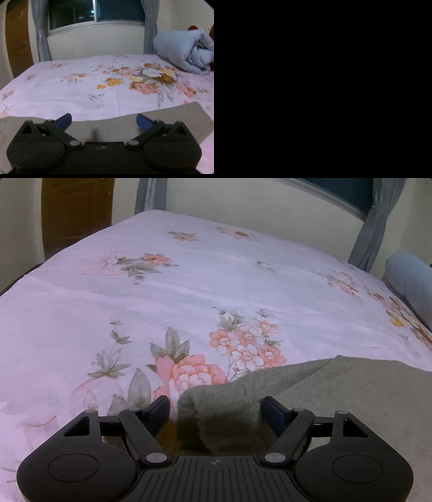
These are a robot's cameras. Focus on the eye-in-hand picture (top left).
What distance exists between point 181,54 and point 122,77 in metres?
0.419

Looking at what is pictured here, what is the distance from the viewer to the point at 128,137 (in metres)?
0.194

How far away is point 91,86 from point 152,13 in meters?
1.429

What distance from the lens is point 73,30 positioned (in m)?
1.235

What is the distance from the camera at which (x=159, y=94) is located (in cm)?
32.6

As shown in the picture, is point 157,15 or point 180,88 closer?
point 180,88

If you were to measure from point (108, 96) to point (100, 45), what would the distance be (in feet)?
3.991

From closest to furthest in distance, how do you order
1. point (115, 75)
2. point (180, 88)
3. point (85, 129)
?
point (85, 129), point (180, 88), point (115, 75)

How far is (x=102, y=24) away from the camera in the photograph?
1223 millimetres

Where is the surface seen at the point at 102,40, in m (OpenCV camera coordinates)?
(-0.051, -0.750, 1.306)

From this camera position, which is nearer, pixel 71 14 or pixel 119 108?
pixel 119 108

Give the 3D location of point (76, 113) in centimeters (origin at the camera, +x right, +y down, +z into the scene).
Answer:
(-8.8, 6.3, 27.3)

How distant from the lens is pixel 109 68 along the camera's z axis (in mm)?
599

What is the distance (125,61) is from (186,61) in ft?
1.473

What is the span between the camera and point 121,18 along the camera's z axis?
1189 mm

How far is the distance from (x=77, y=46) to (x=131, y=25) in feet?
2.849

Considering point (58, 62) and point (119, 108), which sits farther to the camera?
point (58, 62)

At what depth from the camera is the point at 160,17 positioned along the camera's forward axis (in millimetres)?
1058

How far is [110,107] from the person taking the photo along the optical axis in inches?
11.47

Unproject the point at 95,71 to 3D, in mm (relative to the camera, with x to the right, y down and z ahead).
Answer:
(-63, -119, 568)

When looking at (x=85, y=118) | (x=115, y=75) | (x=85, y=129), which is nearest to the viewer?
(x=85, y=129)

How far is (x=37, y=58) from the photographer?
4.500 ft

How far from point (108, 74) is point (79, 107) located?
26.7 cm
